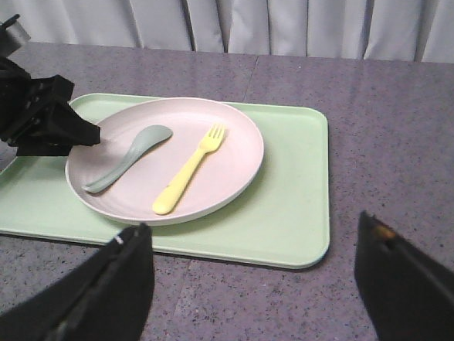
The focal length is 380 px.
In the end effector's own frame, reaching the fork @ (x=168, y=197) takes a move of 88 mm left, 126 mm down and 269 mm forward.
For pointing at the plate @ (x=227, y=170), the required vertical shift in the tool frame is down.
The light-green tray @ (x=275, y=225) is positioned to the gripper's right.
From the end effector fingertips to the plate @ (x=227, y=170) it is 341 mm.
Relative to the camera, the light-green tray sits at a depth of 389 mm.
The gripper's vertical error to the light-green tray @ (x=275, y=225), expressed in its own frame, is 141 mm down.
